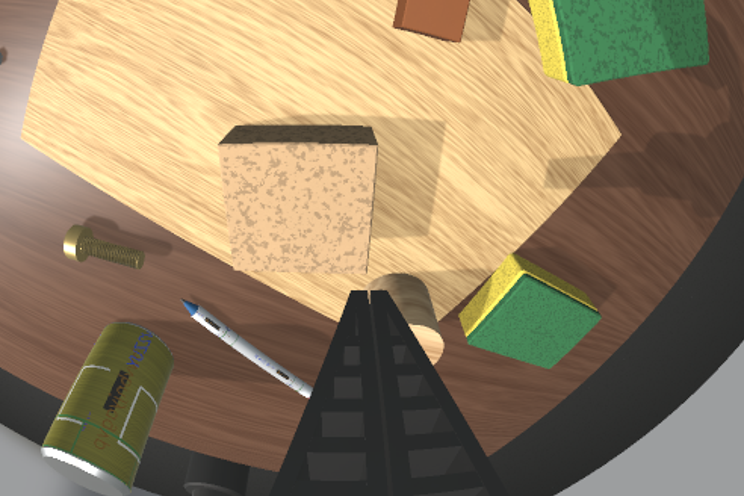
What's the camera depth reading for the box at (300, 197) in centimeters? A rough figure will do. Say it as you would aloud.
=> Fifteen centimetres.
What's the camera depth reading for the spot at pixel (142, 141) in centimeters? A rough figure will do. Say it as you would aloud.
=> Seventeen centimetres.
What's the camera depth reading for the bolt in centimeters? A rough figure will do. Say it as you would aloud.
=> Nineteen centimetres.
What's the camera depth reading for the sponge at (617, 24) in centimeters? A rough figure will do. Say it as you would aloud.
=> Ten centimetres.
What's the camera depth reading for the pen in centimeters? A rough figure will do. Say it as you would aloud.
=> Twenty-five centimetres.
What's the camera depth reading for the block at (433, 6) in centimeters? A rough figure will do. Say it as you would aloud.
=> Eleven centimetres.
